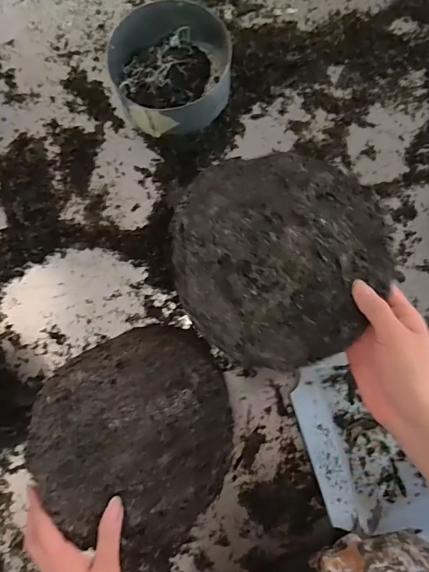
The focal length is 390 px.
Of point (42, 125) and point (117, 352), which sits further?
point (42, 125)

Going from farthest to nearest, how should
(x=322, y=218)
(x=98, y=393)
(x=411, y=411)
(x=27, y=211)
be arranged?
(x=27, y=211), (x=98, y=393), (x=322, y=218), (x=411, y=411)

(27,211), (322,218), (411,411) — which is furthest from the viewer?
(27,211)

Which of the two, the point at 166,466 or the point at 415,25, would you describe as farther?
the point at 415,25

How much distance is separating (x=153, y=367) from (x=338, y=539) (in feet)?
1.17

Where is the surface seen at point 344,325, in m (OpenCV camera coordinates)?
(0.118, 0.036, 0.353)

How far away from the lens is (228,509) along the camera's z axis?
0.56m

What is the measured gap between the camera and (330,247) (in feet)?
1.17

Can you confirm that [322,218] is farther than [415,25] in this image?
No

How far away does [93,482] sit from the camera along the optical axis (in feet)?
1.25

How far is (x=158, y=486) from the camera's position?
0.39 meters

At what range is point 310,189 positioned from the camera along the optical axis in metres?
0.36

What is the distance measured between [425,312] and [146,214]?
46.7 cm

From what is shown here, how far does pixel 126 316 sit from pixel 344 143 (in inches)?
18.13

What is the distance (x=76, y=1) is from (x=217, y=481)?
32.67 inches

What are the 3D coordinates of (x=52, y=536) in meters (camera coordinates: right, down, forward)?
(-0.146, 0.227, 0.353)

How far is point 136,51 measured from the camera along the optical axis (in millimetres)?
659

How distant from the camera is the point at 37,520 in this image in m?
0.36

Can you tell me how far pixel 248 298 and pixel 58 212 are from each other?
0.42 meters

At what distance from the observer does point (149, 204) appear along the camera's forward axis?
2.106 feet

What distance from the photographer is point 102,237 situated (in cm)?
63.3

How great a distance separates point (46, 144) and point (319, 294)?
55.0 centimetres

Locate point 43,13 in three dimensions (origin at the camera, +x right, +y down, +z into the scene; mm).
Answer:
(-313, -498, 709)
